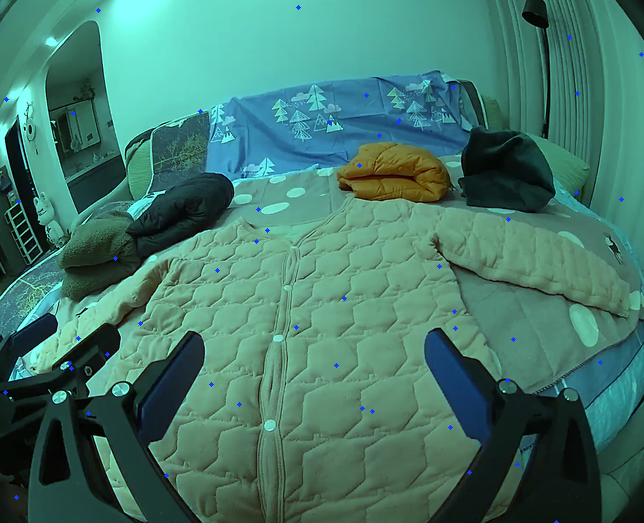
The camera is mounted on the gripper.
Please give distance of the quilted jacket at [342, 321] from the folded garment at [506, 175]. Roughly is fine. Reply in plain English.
The real-world distance between the quilted jacket at [342, 321] and the folded garment at [506, 175] is approximately 0.49 m.
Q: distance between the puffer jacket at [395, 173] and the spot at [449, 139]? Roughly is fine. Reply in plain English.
The direct distance between the puffer jacket at [395, 173] and the spot at [449, 139] works out to 0.83 m.
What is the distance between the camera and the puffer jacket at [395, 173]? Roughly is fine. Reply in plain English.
The puffer jacket at [395, 173] has a depth from the camera of 0.52 m.
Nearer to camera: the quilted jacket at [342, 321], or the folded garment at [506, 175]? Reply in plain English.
Of the quilted jacket at [342, 321] and the folded garment at [506, 175], the shallower in depth is the quilted jacket.
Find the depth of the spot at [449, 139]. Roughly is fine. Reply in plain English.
The range from the camera to the spot at [449, 139] is 1.07 m.
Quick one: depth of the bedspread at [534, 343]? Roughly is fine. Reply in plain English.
The bedspread at [534, 343] is at a depth of 0.22 m.
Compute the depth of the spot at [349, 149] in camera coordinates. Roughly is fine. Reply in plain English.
Looking through the camera, the spot at [349, 149] is about 1.16 m away.
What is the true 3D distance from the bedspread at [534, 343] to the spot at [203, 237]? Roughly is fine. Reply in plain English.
Going straight from the bedspread at [534, 343] to the spot at [203, 237] covers 0.57 m.
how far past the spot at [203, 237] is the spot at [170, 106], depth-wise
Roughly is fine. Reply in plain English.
The difference in camera distance, the spot at [170, 106] minus the spot at [203, 237], is 0.83 m.
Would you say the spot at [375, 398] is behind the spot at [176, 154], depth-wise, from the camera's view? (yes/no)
No.
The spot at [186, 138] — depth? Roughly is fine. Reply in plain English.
The spot at [186, 138] has a depth from the camera of 1.27 m.
